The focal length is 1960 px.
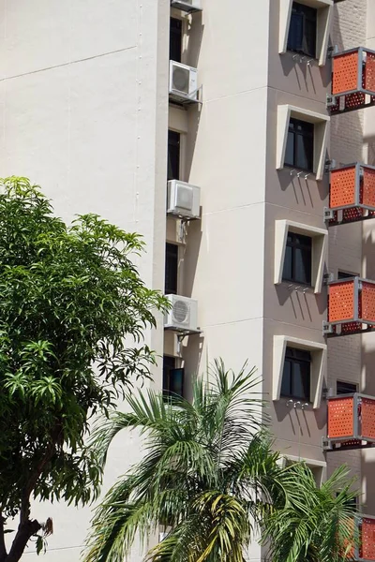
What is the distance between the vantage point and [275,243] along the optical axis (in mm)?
40844

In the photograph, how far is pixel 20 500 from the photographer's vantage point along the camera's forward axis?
32.1 m

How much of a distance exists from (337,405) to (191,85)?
7601mm

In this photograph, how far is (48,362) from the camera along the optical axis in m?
30.6

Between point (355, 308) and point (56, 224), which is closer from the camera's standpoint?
point (56, 224)

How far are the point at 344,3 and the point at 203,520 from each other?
18.8 metres

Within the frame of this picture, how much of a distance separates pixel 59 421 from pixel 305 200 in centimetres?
1244

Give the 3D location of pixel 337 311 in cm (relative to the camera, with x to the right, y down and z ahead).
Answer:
(316, 64, 4147)

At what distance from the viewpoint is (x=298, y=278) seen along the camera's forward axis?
1640 inches

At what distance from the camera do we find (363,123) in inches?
1747

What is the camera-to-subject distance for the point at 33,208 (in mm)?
32438

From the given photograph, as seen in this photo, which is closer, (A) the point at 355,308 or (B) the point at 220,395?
(B) the point at 220,395

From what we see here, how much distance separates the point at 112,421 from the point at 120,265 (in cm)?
316

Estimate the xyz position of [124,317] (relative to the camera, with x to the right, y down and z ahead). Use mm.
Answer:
(-1006, 589, 31156)

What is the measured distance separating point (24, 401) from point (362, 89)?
15.0 meters

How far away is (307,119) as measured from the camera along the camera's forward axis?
138 ft

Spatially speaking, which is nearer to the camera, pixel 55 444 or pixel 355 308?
pixel 55 444

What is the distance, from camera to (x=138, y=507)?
95.2ft

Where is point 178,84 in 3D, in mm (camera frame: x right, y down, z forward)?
(-192, -4231, 42219)

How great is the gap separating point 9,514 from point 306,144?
43.6ft

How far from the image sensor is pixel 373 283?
41531mm
